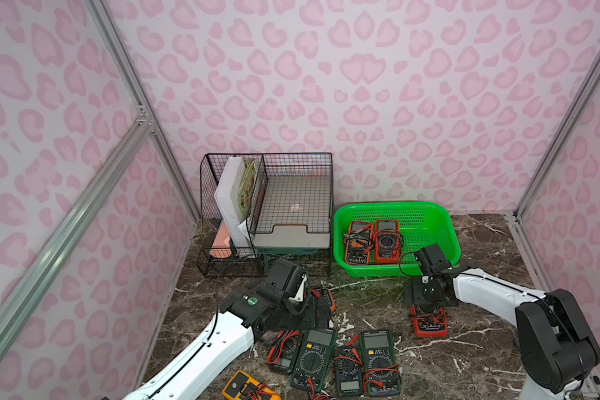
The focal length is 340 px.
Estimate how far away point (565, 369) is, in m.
0.48
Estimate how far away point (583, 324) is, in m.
0.51
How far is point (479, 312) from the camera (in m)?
0.98
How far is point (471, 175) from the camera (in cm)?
115.1
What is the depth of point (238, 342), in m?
0.50
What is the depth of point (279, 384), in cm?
85.8
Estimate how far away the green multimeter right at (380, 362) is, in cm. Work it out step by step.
Edge pixels: (378, 329), (383, 396)
Real size ≈ 16.7 cm
Size in the image = √((383 − 378)² + (396 − 329)²) = 67 px
Distance = focal length × real size / size in the image = 340 × 16.7 / 67 = 84.7 cm
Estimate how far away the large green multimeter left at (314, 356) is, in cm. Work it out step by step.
Edge pixels: (297, 352), (332, 360)
Real size ≈ 9.4 cm
Size in the image = √((332 − 297)² + (360 − 352)²) = 36 px
Distance = focal length × real size / size in the image = 340 × 9.4 / 36 = 88.8 cm
